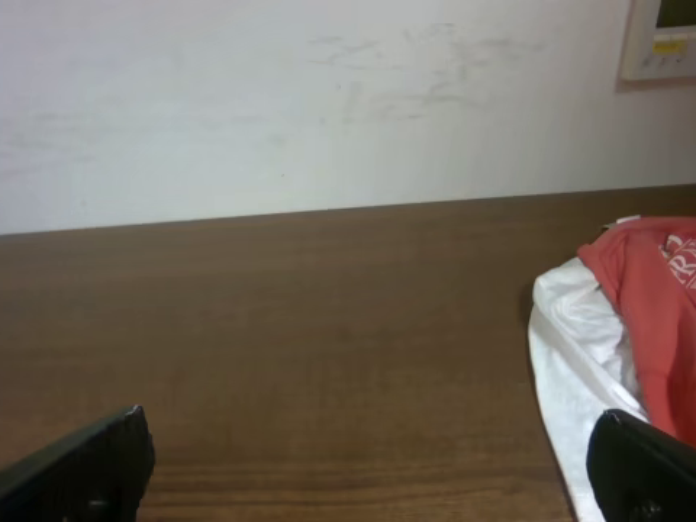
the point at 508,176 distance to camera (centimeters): 60.6
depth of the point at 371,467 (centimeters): 27.9
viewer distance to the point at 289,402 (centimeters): 33.2
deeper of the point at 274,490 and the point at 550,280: point at 550,280
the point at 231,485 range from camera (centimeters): 28.0
